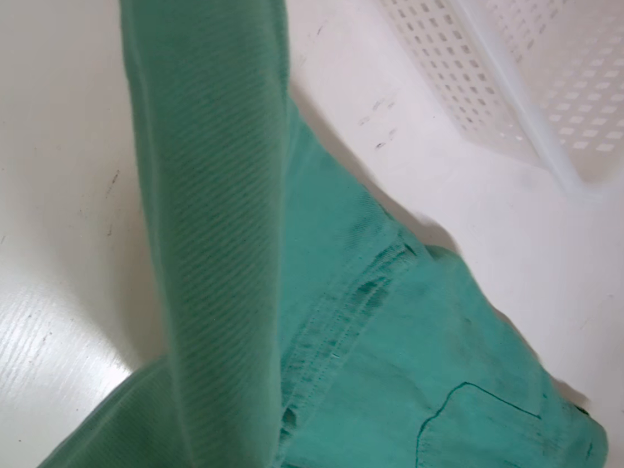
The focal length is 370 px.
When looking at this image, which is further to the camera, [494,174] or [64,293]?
[494,174]

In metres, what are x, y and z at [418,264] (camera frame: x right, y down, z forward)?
(0.085, 0.026, 0.344)

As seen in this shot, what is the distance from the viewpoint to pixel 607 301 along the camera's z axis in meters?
0.517

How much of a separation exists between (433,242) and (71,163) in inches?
12.22

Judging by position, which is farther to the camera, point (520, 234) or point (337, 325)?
point (520, 234)

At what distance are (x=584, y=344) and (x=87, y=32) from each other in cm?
59.1

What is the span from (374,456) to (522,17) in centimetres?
38.4

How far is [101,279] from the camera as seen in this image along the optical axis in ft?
0.784

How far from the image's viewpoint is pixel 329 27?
0.294 metres

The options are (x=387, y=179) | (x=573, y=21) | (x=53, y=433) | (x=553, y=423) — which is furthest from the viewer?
(x=553, y=423)

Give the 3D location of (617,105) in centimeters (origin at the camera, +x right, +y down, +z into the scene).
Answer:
(20.1, -8.0, 31.6)

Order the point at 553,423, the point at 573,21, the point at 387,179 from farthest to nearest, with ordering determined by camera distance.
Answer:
the point at 553,423
the point at 573,21
the point at 387,179

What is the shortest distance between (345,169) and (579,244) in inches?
11.84

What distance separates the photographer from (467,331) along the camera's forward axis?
1.296 ft

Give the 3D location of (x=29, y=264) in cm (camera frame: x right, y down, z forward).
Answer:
(-18.8, 1.8, 21.5)

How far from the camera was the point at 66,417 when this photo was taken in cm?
24.1

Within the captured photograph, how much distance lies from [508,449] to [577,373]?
14.2cm

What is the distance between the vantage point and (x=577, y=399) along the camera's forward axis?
0.530 meters

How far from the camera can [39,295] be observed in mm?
220

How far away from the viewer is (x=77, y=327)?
0.235m

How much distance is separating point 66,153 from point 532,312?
1.559 feet

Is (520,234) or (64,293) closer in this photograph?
(64,293)

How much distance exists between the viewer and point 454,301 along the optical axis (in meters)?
0.378
